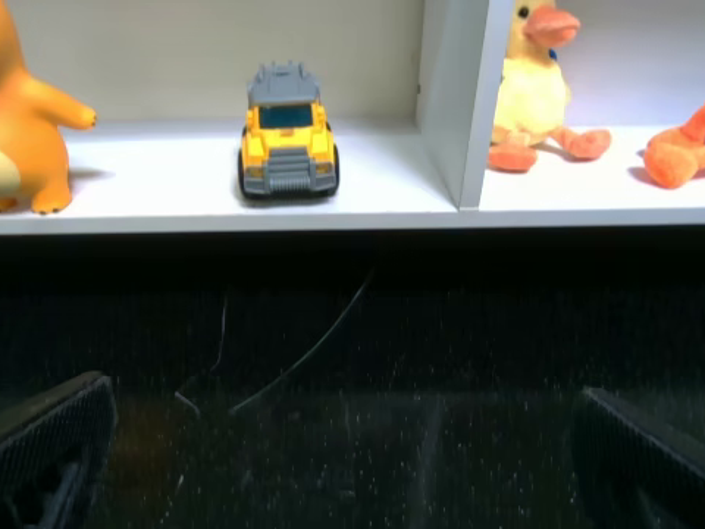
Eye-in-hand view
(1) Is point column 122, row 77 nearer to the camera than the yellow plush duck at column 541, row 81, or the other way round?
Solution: yellow plush duck at column 541, row 81
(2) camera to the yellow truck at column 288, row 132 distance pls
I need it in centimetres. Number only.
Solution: 28.3
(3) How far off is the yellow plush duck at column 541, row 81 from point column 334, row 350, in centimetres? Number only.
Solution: 23.8
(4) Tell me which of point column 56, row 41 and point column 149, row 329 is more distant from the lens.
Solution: point column 56, row 41
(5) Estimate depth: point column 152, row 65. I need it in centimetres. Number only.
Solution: 42.1
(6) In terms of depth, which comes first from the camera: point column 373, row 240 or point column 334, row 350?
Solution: point column 334, row 350
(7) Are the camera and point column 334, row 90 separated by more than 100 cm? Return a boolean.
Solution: false
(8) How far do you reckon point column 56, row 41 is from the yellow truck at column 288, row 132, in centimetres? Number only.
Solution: 28.4
